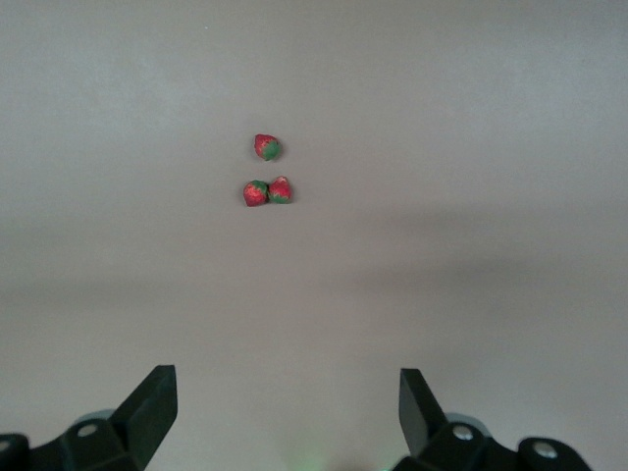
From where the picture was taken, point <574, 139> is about 20.9 in away.
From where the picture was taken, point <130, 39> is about 18.7 in away.
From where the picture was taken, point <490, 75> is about 19.9 in away.
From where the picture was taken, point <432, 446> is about 3.9 in away.
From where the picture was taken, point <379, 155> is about 20.7 in away.
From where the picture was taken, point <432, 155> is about 20.8 in away.
